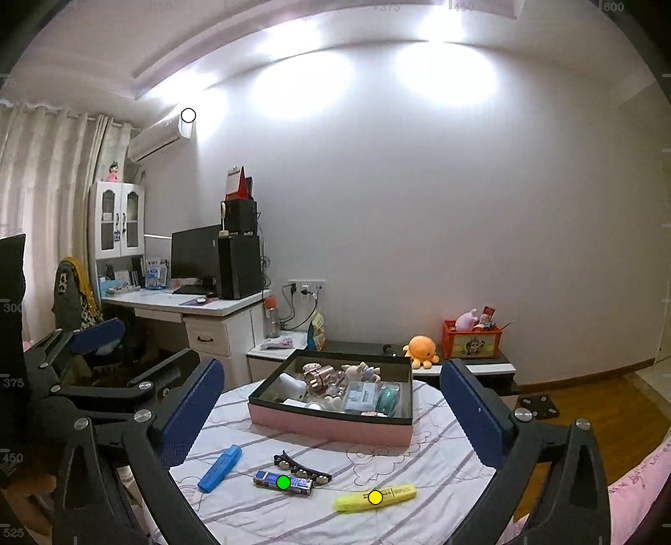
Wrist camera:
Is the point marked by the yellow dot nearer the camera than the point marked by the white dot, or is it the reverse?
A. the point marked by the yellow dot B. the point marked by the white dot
A. the point marked by the yellow dot

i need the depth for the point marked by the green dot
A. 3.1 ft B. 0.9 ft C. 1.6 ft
B. 0.9 ft

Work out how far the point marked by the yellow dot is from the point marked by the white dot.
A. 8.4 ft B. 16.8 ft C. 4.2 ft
A. 8.4 ft

